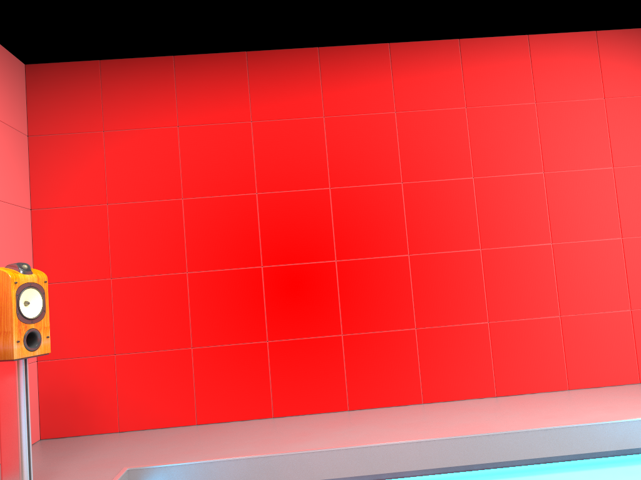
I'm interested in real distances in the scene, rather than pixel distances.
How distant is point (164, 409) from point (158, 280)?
2.76ft

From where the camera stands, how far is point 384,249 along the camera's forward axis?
12.4ft

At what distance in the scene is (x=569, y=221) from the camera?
152 inches

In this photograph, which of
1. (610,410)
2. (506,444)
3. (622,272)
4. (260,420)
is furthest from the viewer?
(622,272)

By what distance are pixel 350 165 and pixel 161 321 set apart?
5.41ft

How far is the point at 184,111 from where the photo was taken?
3.79 meters

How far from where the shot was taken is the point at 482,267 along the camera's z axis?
380 cm

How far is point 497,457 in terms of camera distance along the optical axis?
115 inches

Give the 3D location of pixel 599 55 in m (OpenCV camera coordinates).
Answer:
(2.00, -1.32, 3.96)

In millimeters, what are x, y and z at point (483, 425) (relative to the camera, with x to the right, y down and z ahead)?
(905, 1030, 3080)

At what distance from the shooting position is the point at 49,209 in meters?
3.70

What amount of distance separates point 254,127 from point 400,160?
103 centimetres

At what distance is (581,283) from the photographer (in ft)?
12.5

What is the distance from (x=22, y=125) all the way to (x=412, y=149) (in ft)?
8.58

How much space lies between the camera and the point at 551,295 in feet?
12.5

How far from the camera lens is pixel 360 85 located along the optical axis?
12.7ft

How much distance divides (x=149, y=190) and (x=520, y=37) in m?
2.81

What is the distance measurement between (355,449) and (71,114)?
2.83m

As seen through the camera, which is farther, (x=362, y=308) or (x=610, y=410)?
(x=362, y=308)

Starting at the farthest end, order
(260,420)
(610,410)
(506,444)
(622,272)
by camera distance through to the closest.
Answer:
(622,272)
(260,420)
(610,410)
(506,444)

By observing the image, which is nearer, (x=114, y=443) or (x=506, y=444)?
(x=506, y=444)

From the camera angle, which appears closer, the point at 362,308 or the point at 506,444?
the point at 506,444

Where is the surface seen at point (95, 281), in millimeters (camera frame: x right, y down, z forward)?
(-1488, 275, 3669)
